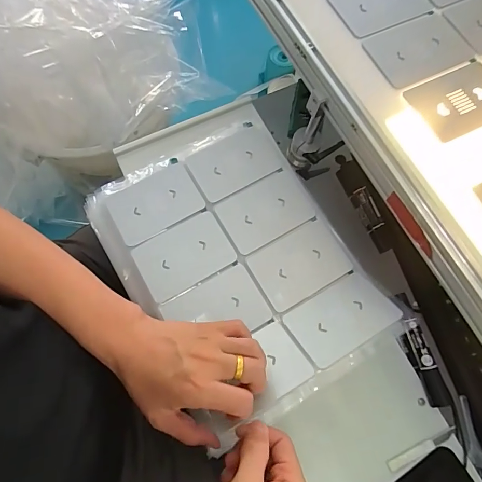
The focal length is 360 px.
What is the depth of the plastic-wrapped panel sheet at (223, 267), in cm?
45.2
